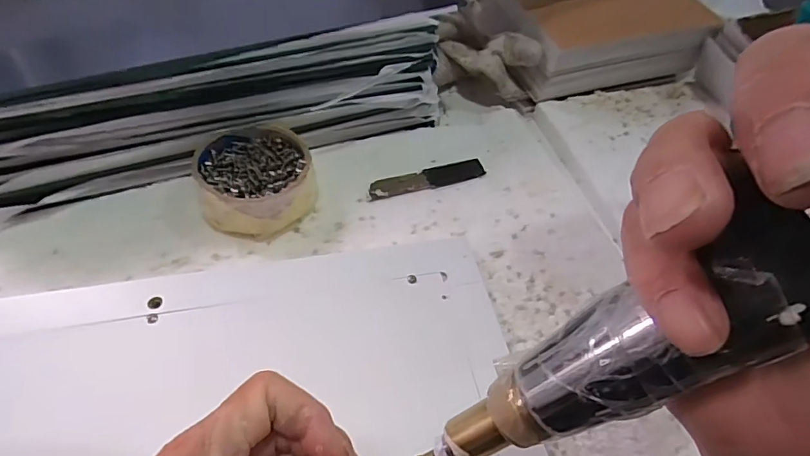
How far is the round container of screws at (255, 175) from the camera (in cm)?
36.4
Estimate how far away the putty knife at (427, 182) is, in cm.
40.4
